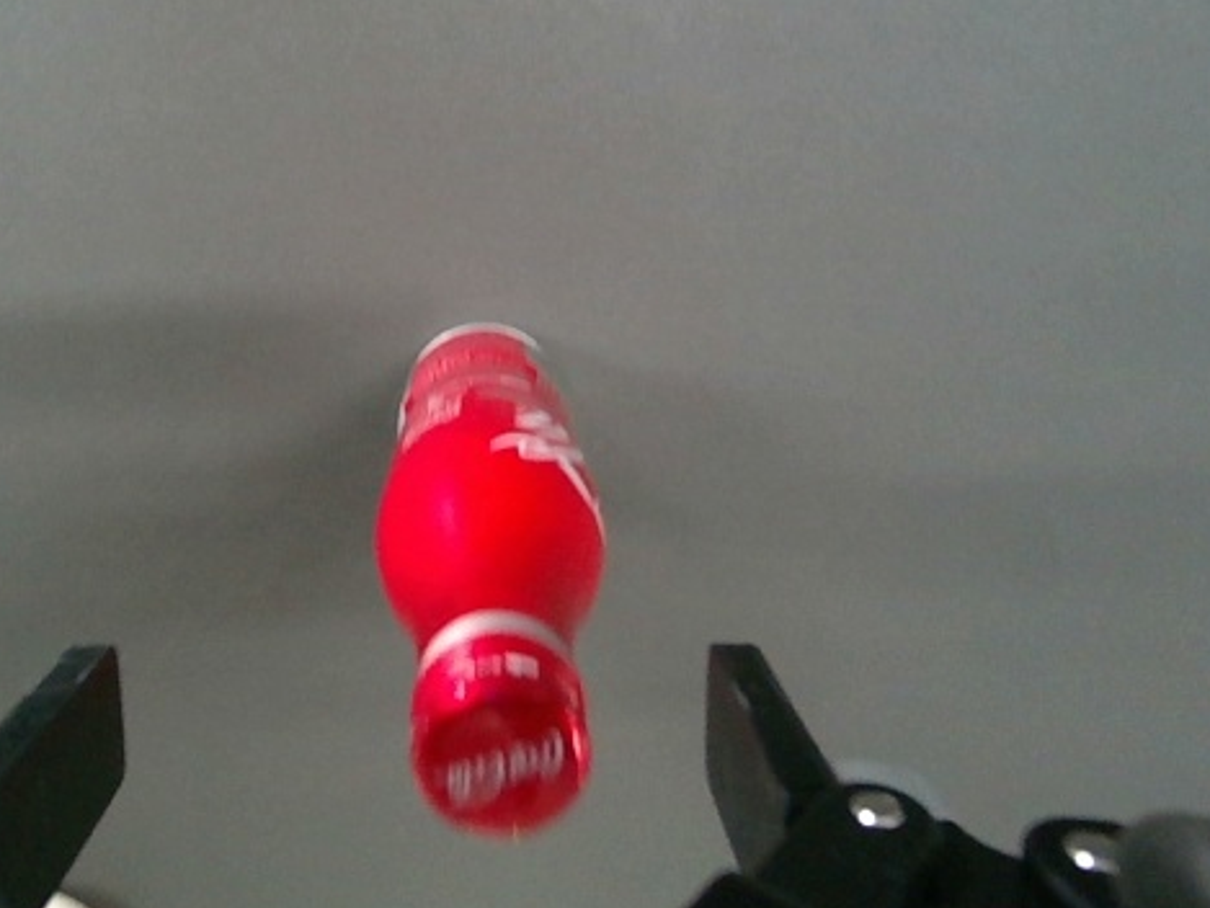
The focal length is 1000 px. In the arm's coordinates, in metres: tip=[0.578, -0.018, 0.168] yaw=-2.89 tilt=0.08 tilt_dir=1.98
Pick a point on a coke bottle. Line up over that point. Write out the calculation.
Coke bottle: pixel (488, 573)
Going straight down, the gripper lands at: (408, 609)
Gap right in the picture ≈ 0.014 m
Gap up in the picture ≈ 0.007 m
Picture right, in the arm's axes = (cos(yaw), sin(yaw)) = (cos(-2.89), sin(-2.89)) = (-0.969, -0.249)
Picture up, in the arm's axes = (-sin(yaw), cos(yaw)) = (0.249, -0.969)
Move = gap right × picture right + gap up × picture up = 0.014 × (-0.969, -0.249) + 0.007 × (0.249, -0.969) = (-0.012, -0.010) m
New position = tip + move = (0.578, -0.018) + (-0.012, -0.010) = (0.566, -0.028) m
Length of the move = √((-0.012)² + (-0.010)²) = 0.016 m
Lined up to begin with (within 0.02 m)? 0.016 < 0.02, so yes
